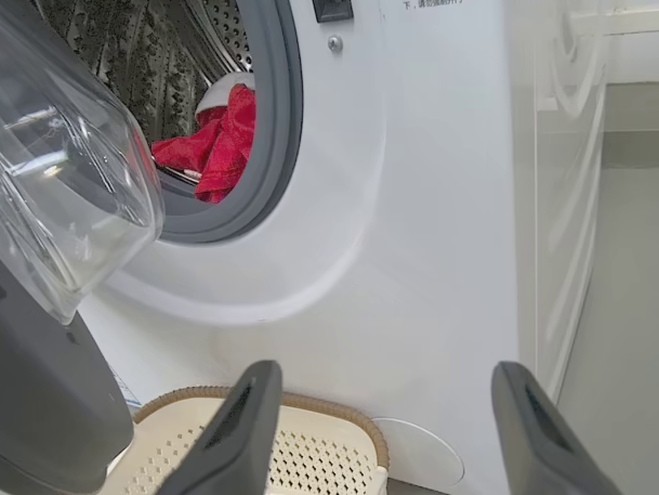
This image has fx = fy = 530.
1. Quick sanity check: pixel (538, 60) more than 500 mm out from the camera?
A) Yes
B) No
B
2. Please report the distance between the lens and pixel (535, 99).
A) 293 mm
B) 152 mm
A
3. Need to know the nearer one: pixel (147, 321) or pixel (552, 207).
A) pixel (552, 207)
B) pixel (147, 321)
A
